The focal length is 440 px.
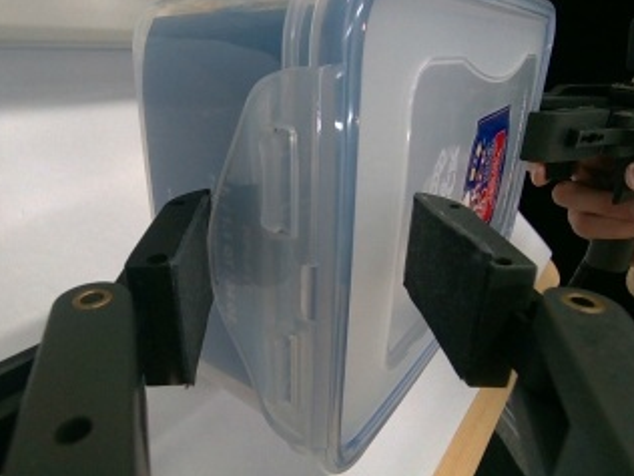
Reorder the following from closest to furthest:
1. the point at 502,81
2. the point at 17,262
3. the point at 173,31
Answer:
the point at 173,31 → the point at 17,262 → the point at 502,81

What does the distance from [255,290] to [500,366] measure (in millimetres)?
65

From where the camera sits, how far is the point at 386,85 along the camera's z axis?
115 millimetres

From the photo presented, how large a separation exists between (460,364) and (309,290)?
0.040m

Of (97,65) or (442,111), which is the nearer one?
(442,111)

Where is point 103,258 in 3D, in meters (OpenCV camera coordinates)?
(-0.093, 0.009, 0.182)

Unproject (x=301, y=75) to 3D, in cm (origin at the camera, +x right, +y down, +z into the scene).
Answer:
(-0.3, -3.5, 9.4)

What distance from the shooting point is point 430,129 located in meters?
0.162

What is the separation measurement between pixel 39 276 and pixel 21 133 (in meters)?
0.073

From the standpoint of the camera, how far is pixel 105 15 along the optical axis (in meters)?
0.253

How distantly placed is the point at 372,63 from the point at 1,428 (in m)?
0.102

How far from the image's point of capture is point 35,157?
18.7 centimetres

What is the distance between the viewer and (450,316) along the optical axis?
96mm

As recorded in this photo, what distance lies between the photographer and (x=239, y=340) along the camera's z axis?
5.47 inches

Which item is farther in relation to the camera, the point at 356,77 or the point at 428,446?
the point at 428,446

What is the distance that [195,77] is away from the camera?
120 millimetres

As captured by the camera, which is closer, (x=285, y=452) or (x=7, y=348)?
(x=7, y=348)

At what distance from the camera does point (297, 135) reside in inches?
3.89

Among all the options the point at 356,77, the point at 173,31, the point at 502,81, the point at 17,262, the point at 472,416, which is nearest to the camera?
the point at 356,77

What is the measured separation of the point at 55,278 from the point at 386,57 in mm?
147

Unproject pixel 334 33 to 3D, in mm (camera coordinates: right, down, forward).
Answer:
(3, -43, 92)

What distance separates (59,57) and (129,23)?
5.7cm

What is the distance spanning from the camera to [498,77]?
0.672 feet
